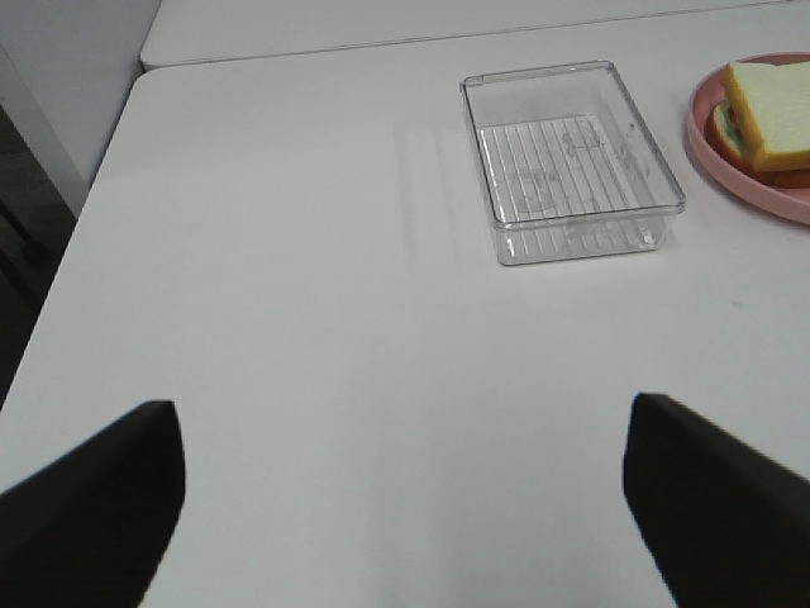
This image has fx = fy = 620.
Relative to where the hand is now, is the round pink plate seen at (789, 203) left or right?
right
how far till the fingertips are even with the round pink plate
No need to be exact. Say it as you would aloud.
fourteen inches
